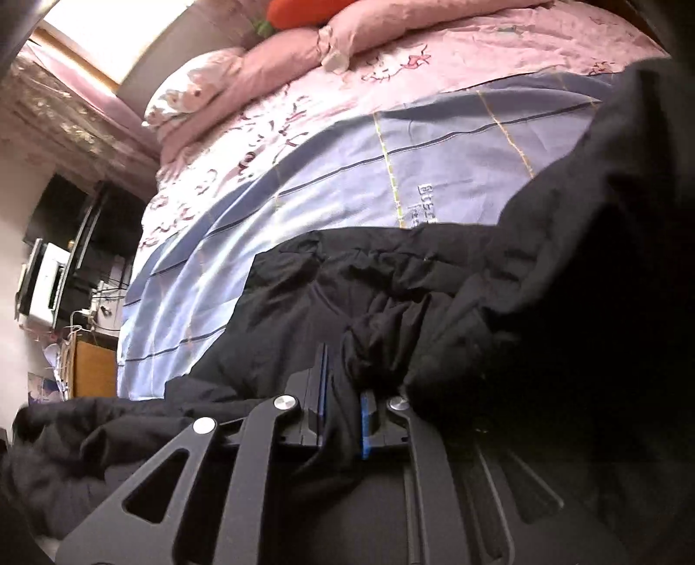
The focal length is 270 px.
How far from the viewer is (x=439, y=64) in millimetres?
324

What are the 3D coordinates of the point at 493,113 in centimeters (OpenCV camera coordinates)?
(18.9, -21.6, 24.9)

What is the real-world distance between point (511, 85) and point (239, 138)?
1.802 feet

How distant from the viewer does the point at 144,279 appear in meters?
0.489

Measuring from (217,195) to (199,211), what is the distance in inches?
2.37

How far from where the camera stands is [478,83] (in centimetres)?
26.8

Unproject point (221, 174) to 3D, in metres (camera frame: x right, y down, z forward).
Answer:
(-0.253, -0.224, 0.474)

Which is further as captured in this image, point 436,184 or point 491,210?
point 436,184

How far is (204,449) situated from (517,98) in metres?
0.416

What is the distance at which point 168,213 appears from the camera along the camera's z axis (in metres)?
0.574

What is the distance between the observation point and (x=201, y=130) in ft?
2.081

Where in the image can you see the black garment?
[391,313]

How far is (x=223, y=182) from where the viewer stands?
0.447 meters

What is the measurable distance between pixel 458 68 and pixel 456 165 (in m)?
0.234

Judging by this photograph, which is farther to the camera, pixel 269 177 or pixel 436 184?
pixel 269 177

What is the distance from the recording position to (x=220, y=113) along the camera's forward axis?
0.601 meters

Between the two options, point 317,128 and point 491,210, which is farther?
point 317,128

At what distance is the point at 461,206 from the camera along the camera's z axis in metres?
0.241
